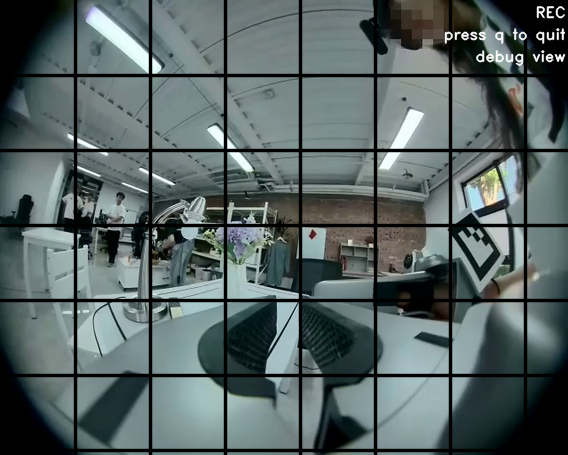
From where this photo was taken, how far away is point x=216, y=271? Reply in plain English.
The camera's distance to point x=216, y=271 comes out to 2.73 metres.
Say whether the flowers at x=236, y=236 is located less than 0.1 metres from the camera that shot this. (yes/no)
no
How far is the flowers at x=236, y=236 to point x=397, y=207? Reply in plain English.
The direct distance between the flowers at x=236, y=236 and point x=397, y=207 works out to 3.79 metres.
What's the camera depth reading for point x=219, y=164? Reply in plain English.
Seen from the camera, point x=219, y=164 lies at a depth of 2.96 metres.
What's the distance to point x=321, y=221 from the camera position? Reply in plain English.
The range from the camera to point x=321, y=221 is 3.13 metres.
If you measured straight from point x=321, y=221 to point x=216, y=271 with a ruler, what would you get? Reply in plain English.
As the crow flies, point x=321, y=221 to point x=216, y=271 is 2.67 metres.
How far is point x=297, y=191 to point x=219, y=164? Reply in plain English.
Point x=297, y=191 and point x=219, y=164 sit about 2.07 metres from each other.
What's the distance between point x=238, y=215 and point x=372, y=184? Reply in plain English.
The segment joining point x=238, y=215 and point x=372, y=184 has a length of 3.66 metres.
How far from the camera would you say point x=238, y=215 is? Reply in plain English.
In camera coordinates, point x=238, y=215 has a depth of 3.61 metres.
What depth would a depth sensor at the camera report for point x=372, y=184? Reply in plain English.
Measured from the camera, point x=372, y=184 is 2.99 metres away.
